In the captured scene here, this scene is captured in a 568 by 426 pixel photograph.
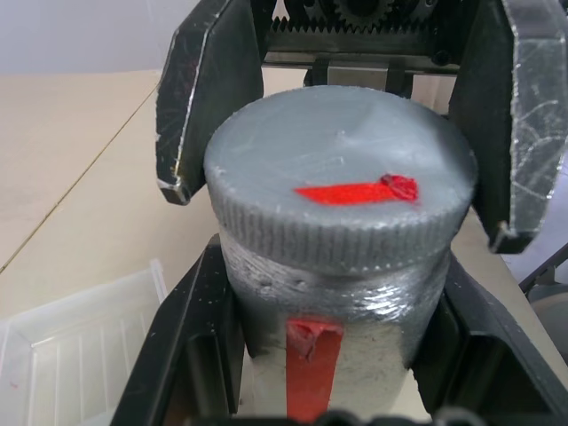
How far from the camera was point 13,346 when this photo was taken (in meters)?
0.218

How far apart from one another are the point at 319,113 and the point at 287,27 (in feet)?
0.171

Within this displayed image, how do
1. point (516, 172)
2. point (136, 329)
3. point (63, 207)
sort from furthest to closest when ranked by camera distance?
point (63, 207)
point (136, 329)
point (516, 172)

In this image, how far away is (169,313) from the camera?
64 mm

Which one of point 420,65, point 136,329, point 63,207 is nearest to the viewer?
point 420,65

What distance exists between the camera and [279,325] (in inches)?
2.44

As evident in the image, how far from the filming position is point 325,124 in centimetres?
6.2

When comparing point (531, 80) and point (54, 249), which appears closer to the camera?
point (531, 80)

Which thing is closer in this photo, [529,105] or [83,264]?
[529,105]

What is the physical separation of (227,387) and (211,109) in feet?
0.174

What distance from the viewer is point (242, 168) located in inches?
2.15

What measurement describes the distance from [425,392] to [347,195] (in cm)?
4.9

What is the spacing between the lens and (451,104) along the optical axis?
0.077 meters

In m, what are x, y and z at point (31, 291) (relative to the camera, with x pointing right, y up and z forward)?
(-0.187, -0.057, 0.257)

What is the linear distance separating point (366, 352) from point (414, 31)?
0.080 metres

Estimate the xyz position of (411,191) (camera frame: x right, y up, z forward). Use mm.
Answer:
(19, 3, 52)

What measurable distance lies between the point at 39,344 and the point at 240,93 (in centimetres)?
23.2

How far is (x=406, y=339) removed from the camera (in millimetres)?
64

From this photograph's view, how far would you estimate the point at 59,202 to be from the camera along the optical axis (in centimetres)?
34.5

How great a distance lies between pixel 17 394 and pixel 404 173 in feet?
0.812

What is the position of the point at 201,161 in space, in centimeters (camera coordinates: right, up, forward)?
(-1.4, 0.9, 6.2)

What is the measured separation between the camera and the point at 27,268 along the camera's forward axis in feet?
0.906
